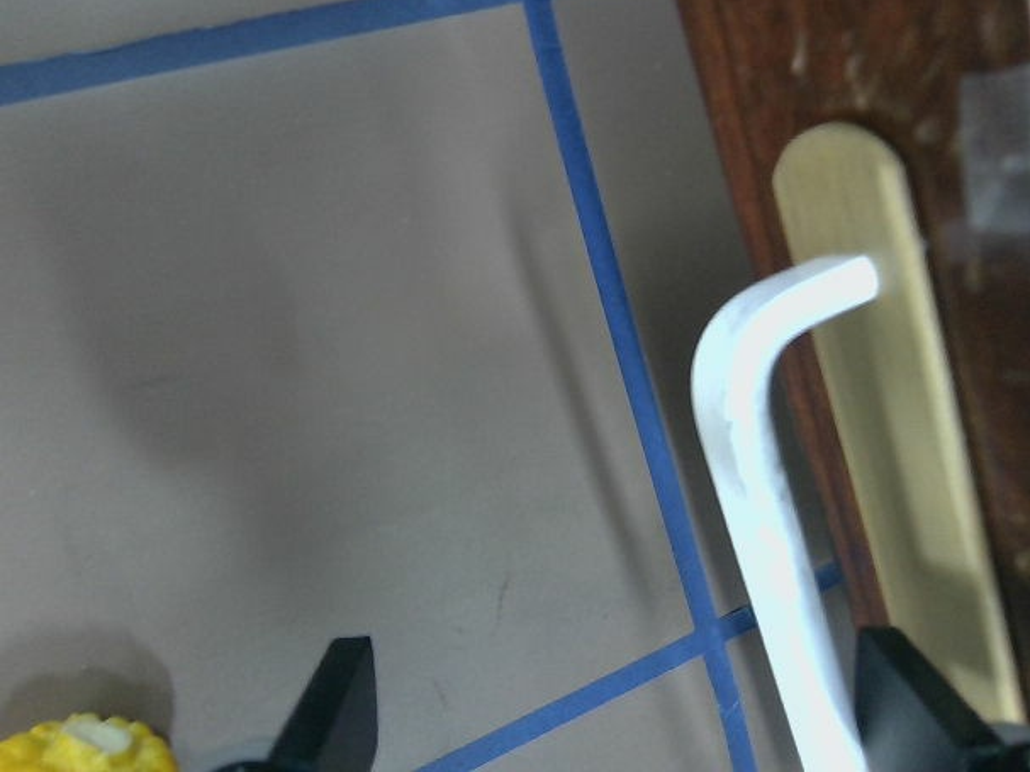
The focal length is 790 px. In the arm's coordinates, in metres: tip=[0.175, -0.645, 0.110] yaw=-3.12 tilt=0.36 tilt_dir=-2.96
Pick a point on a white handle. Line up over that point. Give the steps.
White handle: pixel (740, 346)
Spot straight below the gripper: (472, 525)
Gap right in the image ≈ 0.005 m
Gap up in the image ≈ 0.063 m
Image right, in the arm's axes = (cos(yaw), sin(yaw)) = (cos(-3.12), sin(-3.12)) = (-1.000, -0.022)
Image up, in the arm's axes = (-sin(yaw), cos(yaw)) = (0.022, -1.000)
Move = gap right × image right + gap up × image up = 0.005 × (-1.000, -0.022) + 0.063 × (0.022, -1.000) = (-0.004, -0.063) m
Target = tip + move = (0.175, -0.645) + (-0.004, -0.063) = (0.171, -0.708) m
Distance to move = √((-0.004)² + (-0.063)²) = 0.063 m
Already lined up (within 0.02 m)? 0.063 ≥ 0.02, so no
